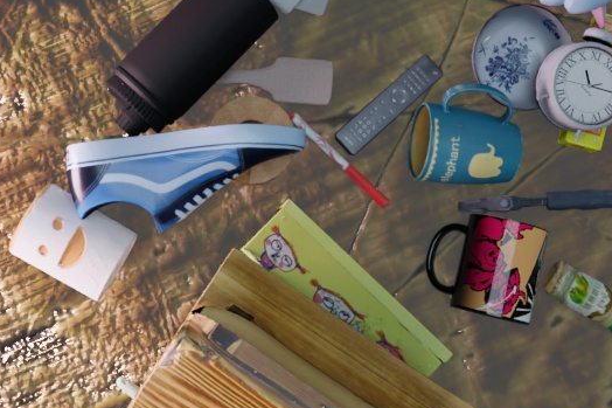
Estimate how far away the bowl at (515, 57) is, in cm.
114.8
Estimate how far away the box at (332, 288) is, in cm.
108.2
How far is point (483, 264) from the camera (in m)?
1.076
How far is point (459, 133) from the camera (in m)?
1.073
